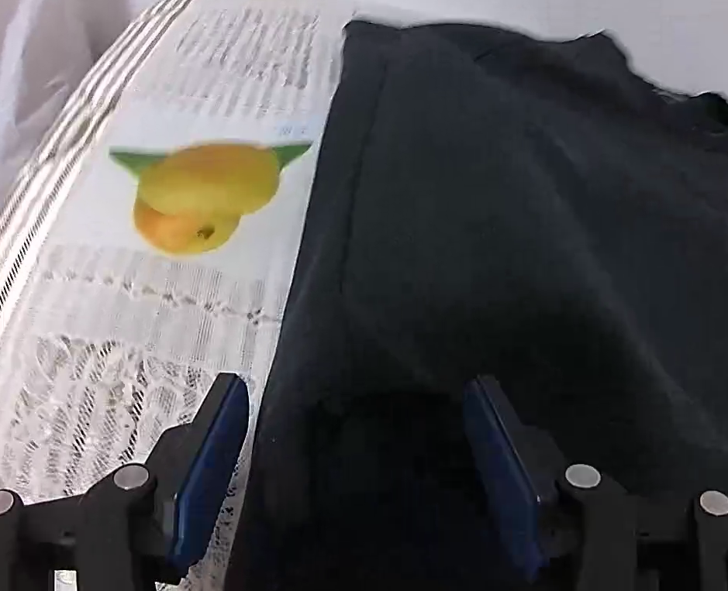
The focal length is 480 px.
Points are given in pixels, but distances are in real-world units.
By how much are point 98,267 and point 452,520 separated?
0.455 feet

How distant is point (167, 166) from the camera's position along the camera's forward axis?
7.03 inches

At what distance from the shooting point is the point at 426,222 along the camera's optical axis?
0.176 m

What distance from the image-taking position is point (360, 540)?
0.386ft

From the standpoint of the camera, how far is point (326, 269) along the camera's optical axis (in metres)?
0.159

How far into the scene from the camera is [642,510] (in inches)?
2.75

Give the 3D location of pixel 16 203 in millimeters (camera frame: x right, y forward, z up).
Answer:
(-142, 156, 35)

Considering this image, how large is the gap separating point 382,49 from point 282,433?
0.674ft

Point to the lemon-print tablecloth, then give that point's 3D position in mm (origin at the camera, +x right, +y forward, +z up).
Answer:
[178, 266], at (-63, 154, 9)

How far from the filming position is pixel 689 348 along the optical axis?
17.5cm

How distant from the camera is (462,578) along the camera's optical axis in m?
0.114

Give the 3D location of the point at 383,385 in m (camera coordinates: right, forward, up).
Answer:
(0.006, 0.142, -0.027)

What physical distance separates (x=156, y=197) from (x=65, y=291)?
0.051m

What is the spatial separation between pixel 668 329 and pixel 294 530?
0.554 ft

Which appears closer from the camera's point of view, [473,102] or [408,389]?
[408,389]

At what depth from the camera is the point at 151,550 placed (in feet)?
0.211

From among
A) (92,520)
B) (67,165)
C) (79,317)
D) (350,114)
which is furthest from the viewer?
(350,114)

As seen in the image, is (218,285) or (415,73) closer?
(218,285)
